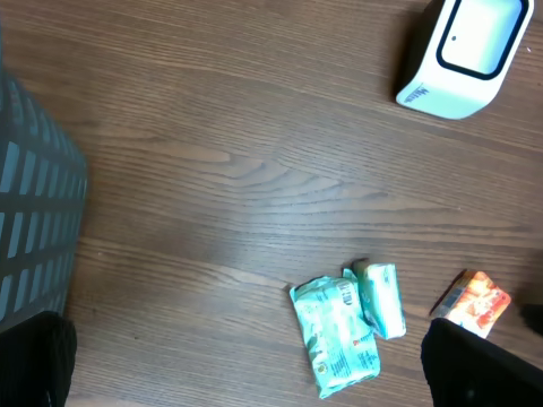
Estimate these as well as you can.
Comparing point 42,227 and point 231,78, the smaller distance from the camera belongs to point 42,227.
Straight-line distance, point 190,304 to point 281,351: 11 cm.
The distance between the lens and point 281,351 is 41 cm.
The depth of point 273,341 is 41 cm.
